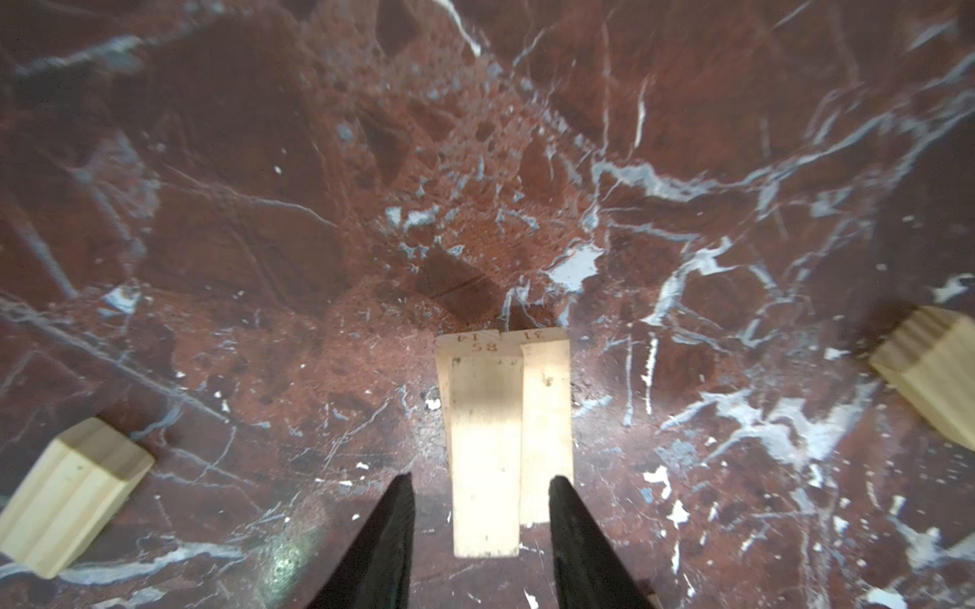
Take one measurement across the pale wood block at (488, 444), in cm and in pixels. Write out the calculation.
Real size ~ 2.5 cm
Edges: (448, 447), (520, 442)
Size in the image = sqrt((520 - 448)**2 + (447 - 442)**2) = 72 px
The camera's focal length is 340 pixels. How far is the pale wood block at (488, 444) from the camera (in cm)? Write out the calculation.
Distance from the camera = focal length * real size / size in the image = 340 * 2.5 / 72 = 11.8 cm
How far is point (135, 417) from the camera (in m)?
0.142
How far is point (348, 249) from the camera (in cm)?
12.9
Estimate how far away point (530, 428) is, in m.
0.133
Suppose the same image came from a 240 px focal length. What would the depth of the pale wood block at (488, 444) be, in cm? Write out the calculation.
Distance from the camera = focal length * real size / size in the image = 240 * 2.5 / 72 = 8.3 cm
